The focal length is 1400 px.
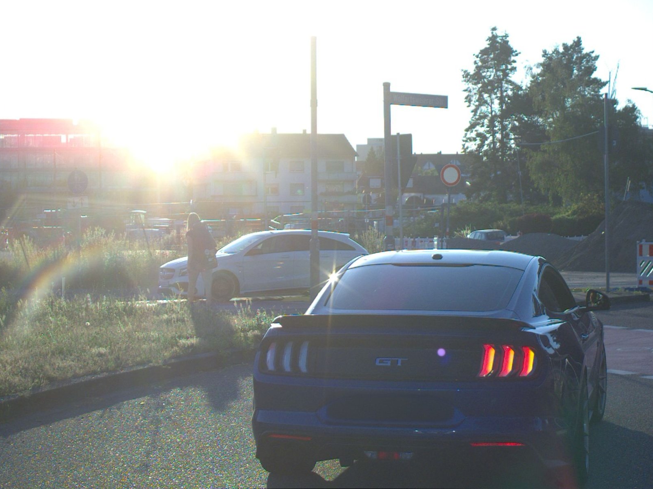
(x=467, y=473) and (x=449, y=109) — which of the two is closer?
(x=467, y=473)

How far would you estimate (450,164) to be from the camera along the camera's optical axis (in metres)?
37.2

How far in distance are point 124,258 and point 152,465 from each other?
24.9 meters

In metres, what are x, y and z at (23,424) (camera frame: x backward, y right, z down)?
(-10.87, -2.35, 1.39)

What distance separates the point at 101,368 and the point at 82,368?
0.81ft

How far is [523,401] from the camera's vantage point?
7.04 meters

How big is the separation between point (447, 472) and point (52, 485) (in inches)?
113

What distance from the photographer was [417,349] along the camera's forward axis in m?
7.04

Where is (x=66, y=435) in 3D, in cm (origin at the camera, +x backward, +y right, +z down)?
(-1076, -200, 146)

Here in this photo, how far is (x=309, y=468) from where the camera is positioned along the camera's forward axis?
23.0 ft

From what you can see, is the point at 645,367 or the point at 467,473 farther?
the point at 645,367

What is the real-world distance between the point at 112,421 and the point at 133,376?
1943 millimetres

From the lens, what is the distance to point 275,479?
7305 millimetres

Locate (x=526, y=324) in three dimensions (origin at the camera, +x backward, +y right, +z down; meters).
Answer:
(-7.72, 1.11, 0.44)

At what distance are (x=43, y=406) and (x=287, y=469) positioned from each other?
4548 mm

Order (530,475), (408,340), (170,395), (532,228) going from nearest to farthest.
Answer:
(530,475) < (408,340) < (170,395) < (532,228)

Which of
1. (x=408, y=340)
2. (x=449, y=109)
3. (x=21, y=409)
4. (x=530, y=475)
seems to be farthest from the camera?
(x=449, y=109)

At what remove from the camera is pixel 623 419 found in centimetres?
1161

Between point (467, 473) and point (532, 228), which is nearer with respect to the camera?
point (467, 473)

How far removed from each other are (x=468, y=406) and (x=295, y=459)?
0.94 m

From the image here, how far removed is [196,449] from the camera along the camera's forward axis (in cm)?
1006

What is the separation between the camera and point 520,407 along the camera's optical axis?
7.09m

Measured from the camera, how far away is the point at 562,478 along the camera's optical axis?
716 centimetres
